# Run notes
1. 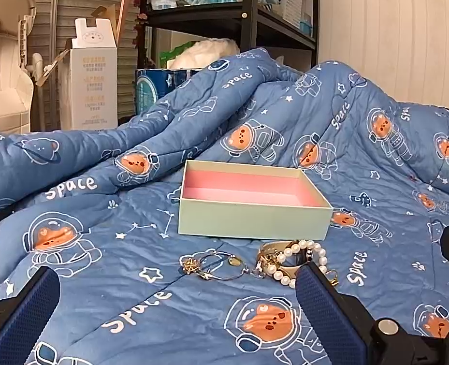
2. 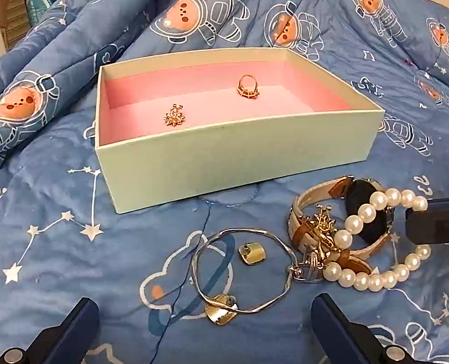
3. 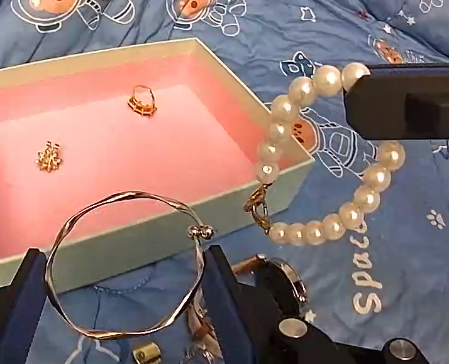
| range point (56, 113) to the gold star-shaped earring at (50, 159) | 5.2 centimetres |
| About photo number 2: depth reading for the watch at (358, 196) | 15.8 centimetres |
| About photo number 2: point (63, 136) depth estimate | 21.3 centimetres |
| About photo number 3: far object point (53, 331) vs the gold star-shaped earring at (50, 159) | The gold star-shaped earring at (50, 159) |
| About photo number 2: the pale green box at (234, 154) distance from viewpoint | 16.0 centimetres |
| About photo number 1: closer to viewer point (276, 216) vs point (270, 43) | Point (276, 216) |
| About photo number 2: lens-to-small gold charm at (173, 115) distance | 23.2 centimetres |
